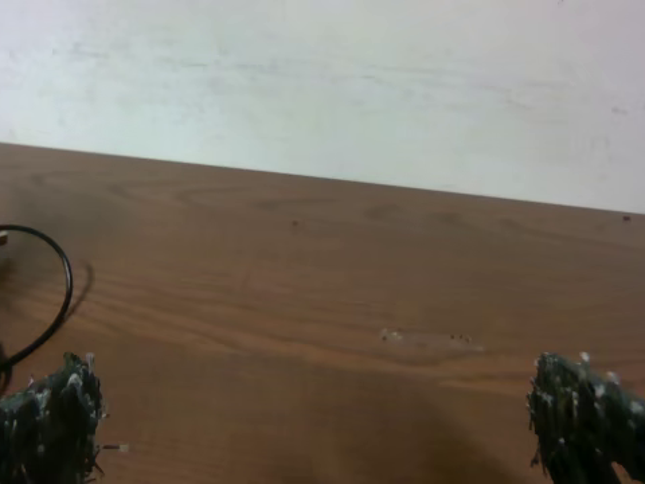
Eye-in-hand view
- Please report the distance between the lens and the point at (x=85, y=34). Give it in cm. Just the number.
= 54.5
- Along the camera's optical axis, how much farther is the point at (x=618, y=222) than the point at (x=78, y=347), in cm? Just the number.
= 25.5
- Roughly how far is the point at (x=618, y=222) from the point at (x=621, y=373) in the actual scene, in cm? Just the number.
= 30.0
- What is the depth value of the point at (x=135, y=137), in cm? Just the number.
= 61.0
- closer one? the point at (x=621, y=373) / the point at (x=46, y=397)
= point at (x=46, y=397)
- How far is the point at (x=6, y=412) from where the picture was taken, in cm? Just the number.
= 7.2
